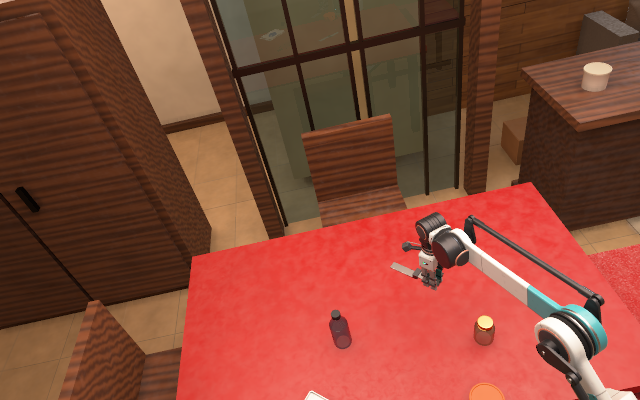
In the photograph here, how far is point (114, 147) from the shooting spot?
7.221 feet

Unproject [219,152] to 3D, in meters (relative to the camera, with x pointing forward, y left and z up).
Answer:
(4.105, 0.907, 0.429)

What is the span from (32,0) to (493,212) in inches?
81.16

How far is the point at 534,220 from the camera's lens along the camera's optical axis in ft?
6.279

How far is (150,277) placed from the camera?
282.8cm

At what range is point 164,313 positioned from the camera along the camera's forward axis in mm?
2864

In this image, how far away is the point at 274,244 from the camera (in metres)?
2.084

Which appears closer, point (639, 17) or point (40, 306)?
point (40, 306)

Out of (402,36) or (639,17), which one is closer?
(402,36)

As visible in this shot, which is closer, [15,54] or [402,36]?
[15,54]

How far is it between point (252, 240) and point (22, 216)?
1.371 metres

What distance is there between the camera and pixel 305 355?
1646 mm

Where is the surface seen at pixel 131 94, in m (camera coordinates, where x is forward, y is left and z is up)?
(2.408, 0.998, 0.558)

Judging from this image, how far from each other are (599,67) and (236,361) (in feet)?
7.172

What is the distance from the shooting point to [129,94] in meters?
2.381

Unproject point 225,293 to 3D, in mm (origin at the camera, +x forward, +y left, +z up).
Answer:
(1925, 400, -395)

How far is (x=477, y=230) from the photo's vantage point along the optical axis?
1929 mm

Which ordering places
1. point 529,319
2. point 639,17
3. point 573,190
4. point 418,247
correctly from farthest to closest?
point 639,17 → point 573,190 → point 529,319 → point 418,247

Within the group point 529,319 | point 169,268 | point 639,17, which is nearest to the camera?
point 529,319

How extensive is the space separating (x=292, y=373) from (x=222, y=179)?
95.86 inches

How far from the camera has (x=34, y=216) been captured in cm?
240.9

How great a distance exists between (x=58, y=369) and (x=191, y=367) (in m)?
1.517

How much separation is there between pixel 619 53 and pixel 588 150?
0.652m
